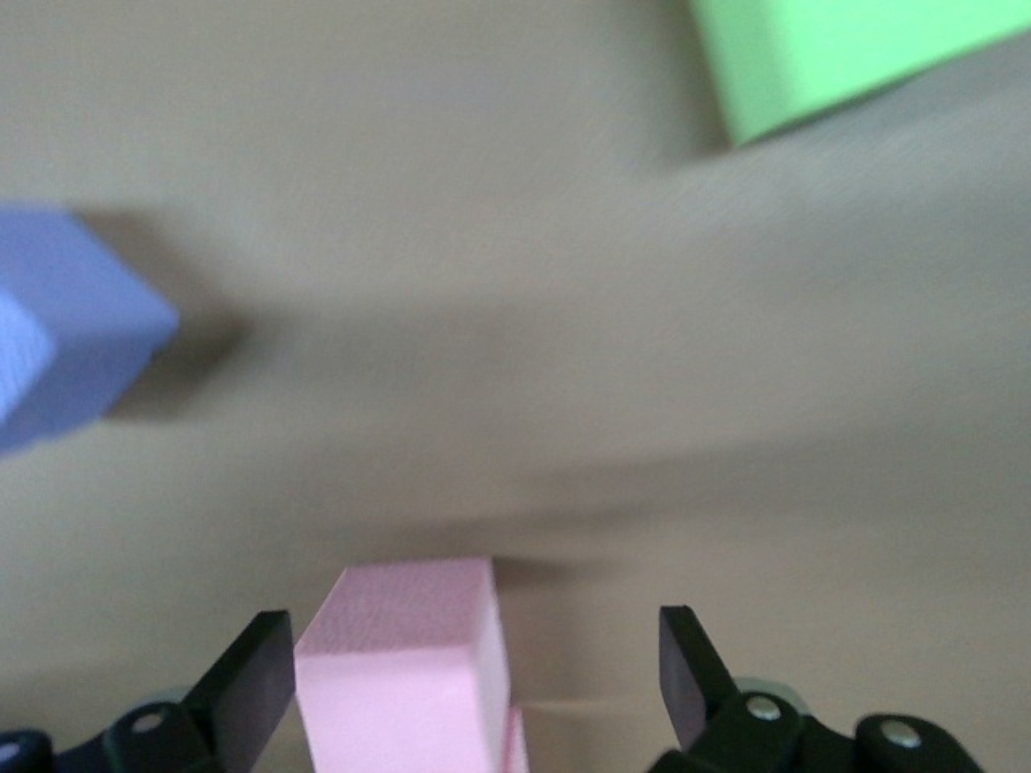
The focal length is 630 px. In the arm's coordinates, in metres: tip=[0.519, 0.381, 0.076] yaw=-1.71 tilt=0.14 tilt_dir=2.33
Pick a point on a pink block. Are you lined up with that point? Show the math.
Pink block: at (403, 664)
Where the gripper would land: (506, 499)
Offset right in the picture ≈ -0.026 m
Offset up in the picture ≈ -0.027 m
Picture right, in the arm's axes = (cos(yaw), sin(yaw)) = (cos(-1.71), sin(-1.71)) = (-0.139, -0.990)
Picture up, in the arm's axes = (-sin(yaw), cos(yaw)) = (0.990, -0.139)
Move = offset right × picture right + offset up × picture up = -0.026 × (-0.139, -0.990) + (-0.027) × (0.990, -0.139) = (-0.023, 0.029) m
Goal = tip + move = (0.519, 0.381) + (-0.023, 0.029) = (0.496, 0.410) m
Length of the move = √((-0.023)² + 0.029²) = 0.037 m
Lined up (within 0.02 m)? 0.037 ≥ 0.02, so no
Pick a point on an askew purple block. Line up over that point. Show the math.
Askew purple block: at (84, 322)
Where the gripper would land: (506, 499)
Offset right in the picture ≈ -0.125 m
Offset up in the picture ≈ 0.074 m
Picture right, in the arm's axes = (cos(yaw), sin(yaw)) = (cos(-1.71), sin(-1.71)) = (-0.139, -0.990)
Picture up, in the arm's axes = (-sin(yaw), cos(yaw)) = (0.990, -0.139)
Move = offset right × picture right + offset up × picture up = -0.125 × (-0.139, -0.990) + 0.074 × (0.990, -0.139) = (0.091, 0.113) m
Goal = tip + move = (0.519, 0.381) + (0.091, 0.113) = (0.610, 0.494) m
Length of the move = √(0.091² + 0.113²) = 0.145 m
Lined up to begin with (within 0.02 m)? 0.145 ≥ 0.02, so no
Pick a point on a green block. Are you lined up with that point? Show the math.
Green block: at (790, 60)
Where the gripper would land: (506, 499)
Offset right in the picture ≈ 0.077 m
Offset up in the picture ≈ 0.140 m
Picture right, in the arm's axes = (cos(yaw), sin(yaw)) = (cos(-1.71), sin(-1.71)) = (-0.139, -0.990)
Picture up, in the arm's axes = (-sin(yaw), cos(yaw)) = (0.990, -0.139)
Move = offset right × picture right + offset up × picture up = 0.077 × (-0.139, -0.990) + 0.140 × (0.990, -0.139) = (0.128, -0.096) m
Goal = tip + move = (0.519, 0.381) + (0.128, -0.096) = (0.647, 0.285) m
Length of the move = √(0.128² + (-0.096)²) = 0.160 m
Lined up (within 0.02 m)? 0.160 ≥ 0.02, so no
